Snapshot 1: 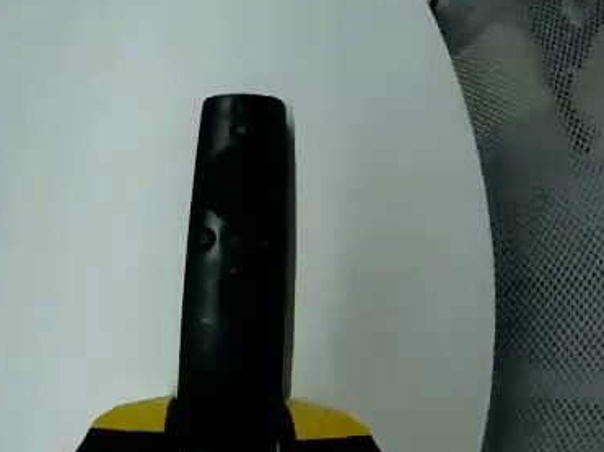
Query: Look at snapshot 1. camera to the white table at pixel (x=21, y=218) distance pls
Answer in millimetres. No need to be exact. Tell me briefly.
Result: Roughly 126 millimeters from the viewpoint.
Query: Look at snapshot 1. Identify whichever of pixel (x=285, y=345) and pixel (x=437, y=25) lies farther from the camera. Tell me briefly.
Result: Pixel (x=437, y=25) sits farther back.
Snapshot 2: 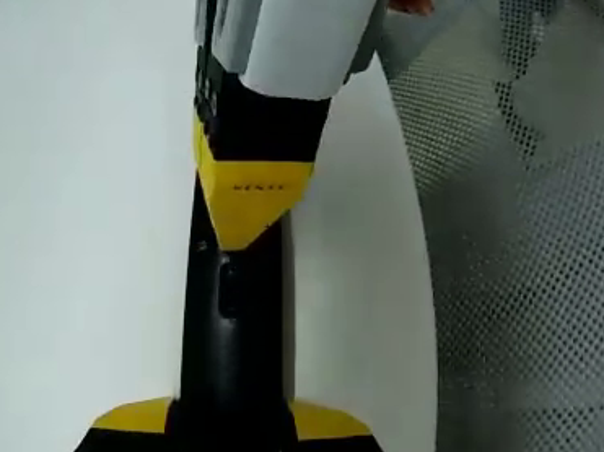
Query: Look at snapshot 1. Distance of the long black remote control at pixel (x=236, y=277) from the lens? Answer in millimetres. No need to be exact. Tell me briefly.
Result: It's about 116 millimeters away.
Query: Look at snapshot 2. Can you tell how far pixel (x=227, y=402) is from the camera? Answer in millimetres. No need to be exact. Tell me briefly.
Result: It's roughly 111 millimeters from the lens.
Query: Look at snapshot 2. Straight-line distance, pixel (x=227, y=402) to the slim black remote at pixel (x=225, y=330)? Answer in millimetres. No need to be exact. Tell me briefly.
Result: Close to 27 millimeters.
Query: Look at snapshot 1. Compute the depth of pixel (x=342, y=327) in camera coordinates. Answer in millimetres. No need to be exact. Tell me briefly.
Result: Depth: 138 millimeters.
